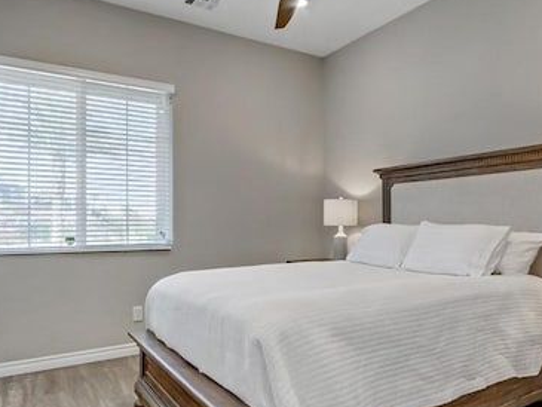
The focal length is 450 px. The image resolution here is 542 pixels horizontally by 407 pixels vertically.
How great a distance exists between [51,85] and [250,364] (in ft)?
10.2

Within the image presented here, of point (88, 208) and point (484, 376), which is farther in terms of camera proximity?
point (88, 208)

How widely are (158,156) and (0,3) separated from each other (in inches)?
61.8

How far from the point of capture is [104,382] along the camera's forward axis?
129 inches

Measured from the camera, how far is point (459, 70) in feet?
11.5

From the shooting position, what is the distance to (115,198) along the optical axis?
13.1ft

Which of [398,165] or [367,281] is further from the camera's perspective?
[398,165]

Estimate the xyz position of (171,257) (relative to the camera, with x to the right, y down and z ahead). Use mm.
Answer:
(-895, 504, 4167)

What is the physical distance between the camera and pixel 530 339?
2273 mm

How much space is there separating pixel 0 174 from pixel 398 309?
3152mm

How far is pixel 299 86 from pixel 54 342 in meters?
3.41

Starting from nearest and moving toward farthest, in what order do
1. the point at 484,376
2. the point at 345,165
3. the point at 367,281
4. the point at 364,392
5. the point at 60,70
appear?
1. the point at 364,392
2. the point at 484,376
3. the point at 367,281
4. the point at 60,70
5. the point at 345,165

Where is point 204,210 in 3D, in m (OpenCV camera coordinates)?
(-0.62, 0.07, 4.35)

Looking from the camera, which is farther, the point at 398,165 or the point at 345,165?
the point at 345,165

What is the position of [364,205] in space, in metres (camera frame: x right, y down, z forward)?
(0.97, 0.03, 4.51)

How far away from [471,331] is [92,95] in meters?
3.43

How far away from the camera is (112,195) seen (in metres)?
3.98

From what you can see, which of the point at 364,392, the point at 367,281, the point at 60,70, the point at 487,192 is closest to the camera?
the point at 364,392

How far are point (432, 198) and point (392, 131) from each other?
0.96 m

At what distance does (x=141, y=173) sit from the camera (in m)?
4.11

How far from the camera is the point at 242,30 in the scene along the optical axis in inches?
176

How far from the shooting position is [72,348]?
12.2 feet

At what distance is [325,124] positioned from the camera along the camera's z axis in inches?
201
